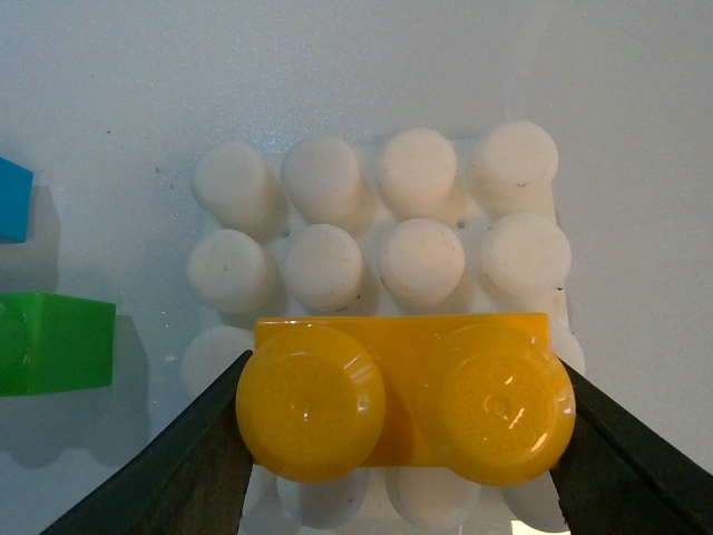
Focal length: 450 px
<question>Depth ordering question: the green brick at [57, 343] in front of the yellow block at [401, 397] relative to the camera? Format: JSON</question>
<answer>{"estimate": false}</answer>
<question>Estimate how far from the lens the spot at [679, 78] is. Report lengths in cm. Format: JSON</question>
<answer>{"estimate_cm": 16.6}</answer>
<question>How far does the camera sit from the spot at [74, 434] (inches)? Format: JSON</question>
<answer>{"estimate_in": 6.4}</answer>
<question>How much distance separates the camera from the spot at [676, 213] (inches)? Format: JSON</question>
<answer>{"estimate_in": 6.1}</answer>
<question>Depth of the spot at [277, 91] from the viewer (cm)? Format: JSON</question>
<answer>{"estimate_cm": 18.4}</answer>
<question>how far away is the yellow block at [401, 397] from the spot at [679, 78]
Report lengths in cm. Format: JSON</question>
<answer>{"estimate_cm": 17.0}</answer>
